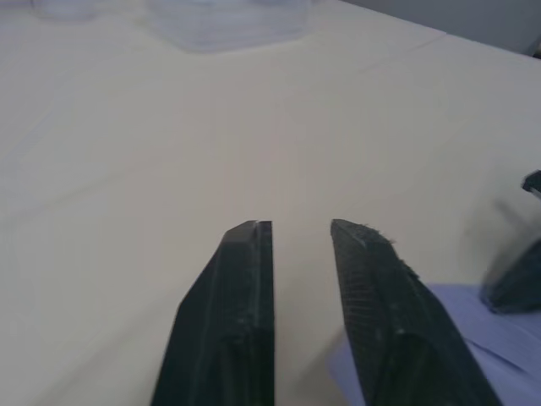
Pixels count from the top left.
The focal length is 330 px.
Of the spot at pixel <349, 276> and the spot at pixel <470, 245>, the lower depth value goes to the spot at pixel <349, 276>.
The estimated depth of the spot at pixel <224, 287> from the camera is 6.3 centimeters.
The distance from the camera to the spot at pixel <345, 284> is 8.5 centimeters.
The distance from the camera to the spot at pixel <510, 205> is 22.8 centimeters.
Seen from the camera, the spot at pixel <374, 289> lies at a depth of 6.5 centimeters.
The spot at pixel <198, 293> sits 6.4 centimeters from the camera.
